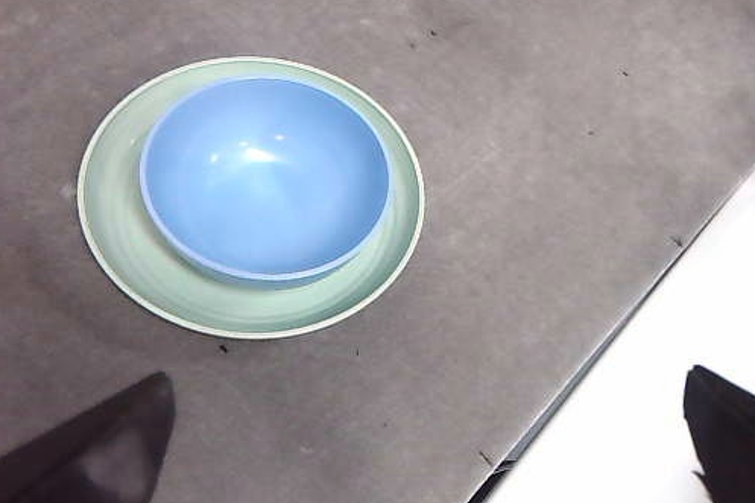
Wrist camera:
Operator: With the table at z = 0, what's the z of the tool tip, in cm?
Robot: 26.3
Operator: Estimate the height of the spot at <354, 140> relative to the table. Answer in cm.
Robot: 3.2
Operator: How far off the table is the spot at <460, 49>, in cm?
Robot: 0.0
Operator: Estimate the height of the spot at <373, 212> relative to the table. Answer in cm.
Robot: 3.0
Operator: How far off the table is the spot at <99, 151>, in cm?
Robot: 2.0
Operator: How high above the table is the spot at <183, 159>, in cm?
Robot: 2.1
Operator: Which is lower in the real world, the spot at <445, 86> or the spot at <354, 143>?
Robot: spot at <445, 86>
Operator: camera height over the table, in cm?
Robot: 38.1
